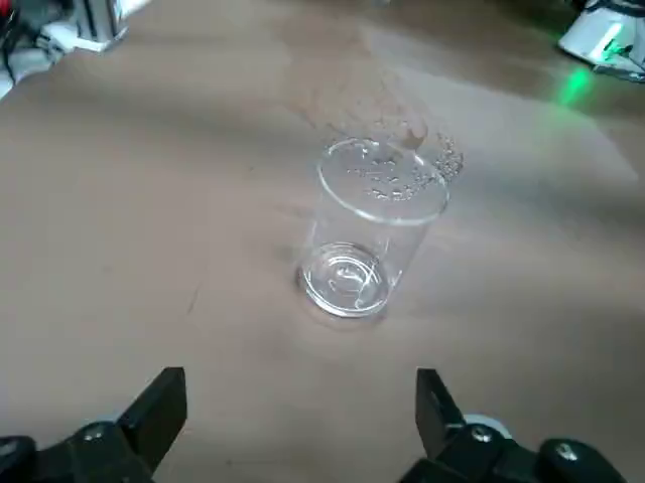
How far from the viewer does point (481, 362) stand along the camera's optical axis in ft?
1.068

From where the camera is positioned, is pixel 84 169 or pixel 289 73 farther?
pixel 289 73

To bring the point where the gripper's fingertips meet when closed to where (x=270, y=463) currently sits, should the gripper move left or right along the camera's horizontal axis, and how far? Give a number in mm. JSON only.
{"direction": "left", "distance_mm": 26}

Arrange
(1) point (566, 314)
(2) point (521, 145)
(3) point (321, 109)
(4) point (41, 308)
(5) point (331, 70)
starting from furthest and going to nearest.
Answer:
(5) point (331, 70) > (2) point (521, 145) > (3) point (321, 109) > (1) point (566, 314) > (4) point (41, 308)

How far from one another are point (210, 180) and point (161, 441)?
0.334 meters

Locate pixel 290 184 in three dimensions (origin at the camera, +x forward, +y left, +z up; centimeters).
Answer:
(43.7, 3.7, 7.0)

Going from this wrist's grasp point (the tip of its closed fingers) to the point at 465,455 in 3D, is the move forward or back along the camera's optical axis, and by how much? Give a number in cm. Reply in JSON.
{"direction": "back", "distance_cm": 6.8}

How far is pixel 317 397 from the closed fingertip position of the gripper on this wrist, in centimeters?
13.7

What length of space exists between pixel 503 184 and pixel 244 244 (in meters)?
0.357

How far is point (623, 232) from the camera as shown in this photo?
49.4cm

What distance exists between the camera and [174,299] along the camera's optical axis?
1.024ft

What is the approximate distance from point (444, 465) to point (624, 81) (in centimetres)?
118.4

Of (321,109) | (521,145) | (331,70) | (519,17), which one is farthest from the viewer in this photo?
(519,17)

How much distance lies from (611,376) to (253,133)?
1.488 feet

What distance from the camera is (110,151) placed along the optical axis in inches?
16.50

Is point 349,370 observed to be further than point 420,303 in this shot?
No

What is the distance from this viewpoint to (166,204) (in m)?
0.381

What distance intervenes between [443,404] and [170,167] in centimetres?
39.0

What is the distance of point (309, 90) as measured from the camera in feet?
1.973

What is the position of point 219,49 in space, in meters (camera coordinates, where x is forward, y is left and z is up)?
(0.640, 0.173, 0.326)

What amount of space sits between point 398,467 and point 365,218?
173mm

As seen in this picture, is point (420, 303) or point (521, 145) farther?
point (521, 145)

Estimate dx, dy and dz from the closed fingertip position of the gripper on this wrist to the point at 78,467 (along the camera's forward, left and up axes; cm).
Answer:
(-7.2, 4.5, 0.3)

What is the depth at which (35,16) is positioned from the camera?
1.786 feet

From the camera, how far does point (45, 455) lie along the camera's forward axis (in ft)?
0.316

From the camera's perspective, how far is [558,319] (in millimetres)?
374

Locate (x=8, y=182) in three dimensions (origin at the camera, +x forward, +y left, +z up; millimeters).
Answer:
(362, 295, 60)
